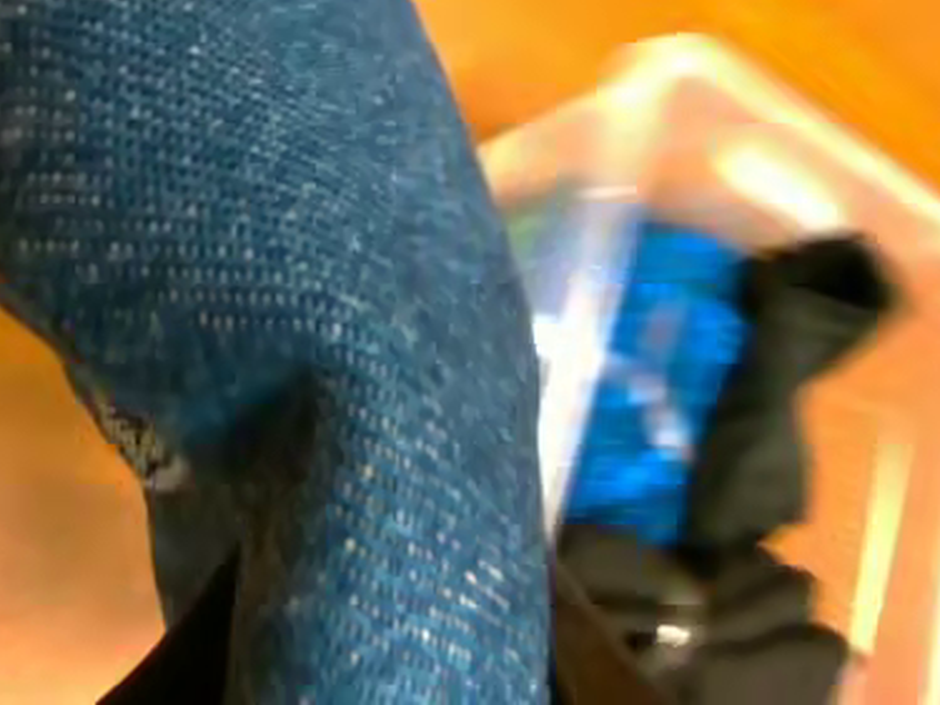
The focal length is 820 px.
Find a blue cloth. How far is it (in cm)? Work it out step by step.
Position in the image: (678, 332)
Opposite edges: (628, 527), (701, 235)
Size in the image = √((701 − 628)² + (527 − 235)²) = 301 px
Physical size ≈ 15.6 cm
Depth = focal length × physical size / size in the image = 820 × 15.6 / 301 = 42.5 cm
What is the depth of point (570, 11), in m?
0.466
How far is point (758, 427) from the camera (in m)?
0.412
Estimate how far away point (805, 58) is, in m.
0.558
